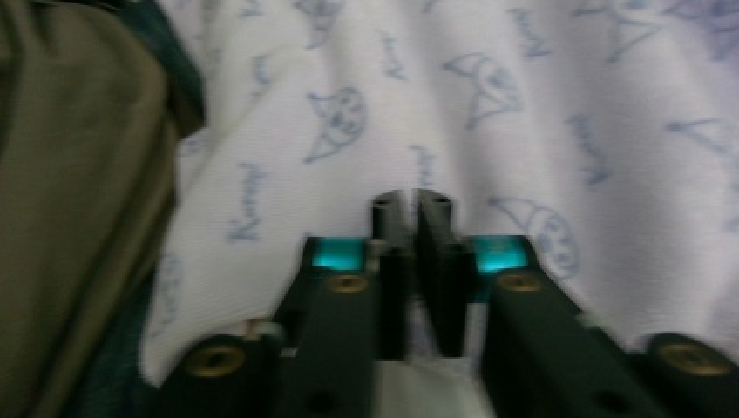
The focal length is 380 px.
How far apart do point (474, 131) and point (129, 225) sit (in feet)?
0.620

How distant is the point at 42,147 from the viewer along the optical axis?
0.611 feet

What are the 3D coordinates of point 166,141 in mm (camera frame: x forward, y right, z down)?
(237, -127, -42)

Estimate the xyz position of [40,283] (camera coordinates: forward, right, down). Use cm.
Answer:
(17.9, -15.6, 3.6)

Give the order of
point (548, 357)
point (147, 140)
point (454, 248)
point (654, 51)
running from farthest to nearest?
point (147, 140) → point (654, 51) → point (454, 248) → point (548, 357)

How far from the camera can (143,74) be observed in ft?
0.811

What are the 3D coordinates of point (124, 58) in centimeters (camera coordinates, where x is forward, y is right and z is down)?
(24.5, -15.9, -9.8)

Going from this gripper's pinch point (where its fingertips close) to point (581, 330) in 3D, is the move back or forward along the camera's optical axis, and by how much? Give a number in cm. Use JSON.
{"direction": "back", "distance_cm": 5.4}

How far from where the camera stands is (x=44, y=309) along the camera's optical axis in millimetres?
180

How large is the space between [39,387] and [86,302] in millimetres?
42

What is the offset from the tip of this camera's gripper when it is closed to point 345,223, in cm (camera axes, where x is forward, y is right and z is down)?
(3.0, -1.7, -0.1)

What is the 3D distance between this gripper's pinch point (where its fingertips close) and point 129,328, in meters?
0.175

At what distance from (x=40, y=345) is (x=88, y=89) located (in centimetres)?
13.5

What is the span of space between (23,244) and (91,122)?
0.071 m

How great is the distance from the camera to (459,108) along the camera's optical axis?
16.3 cm

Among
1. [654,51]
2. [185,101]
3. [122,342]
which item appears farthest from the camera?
[185,101]

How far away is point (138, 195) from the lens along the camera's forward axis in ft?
0.707

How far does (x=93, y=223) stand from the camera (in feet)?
0.642

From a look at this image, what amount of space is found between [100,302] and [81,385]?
1.71 inches

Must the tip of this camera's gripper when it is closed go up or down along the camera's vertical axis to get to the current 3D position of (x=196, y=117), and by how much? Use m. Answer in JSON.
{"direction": "up", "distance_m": 0.072}

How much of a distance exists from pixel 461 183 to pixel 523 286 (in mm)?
86

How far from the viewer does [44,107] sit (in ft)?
0.625

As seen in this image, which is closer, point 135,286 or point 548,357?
point 548,357

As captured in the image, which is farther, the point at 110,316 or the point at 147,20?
the point at 147,20

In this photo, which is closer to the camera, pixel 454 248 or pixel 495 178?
pixel 454 248

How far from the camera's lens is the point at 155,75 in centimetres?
25.2

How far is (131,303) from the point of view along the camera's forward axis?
0.207 metres
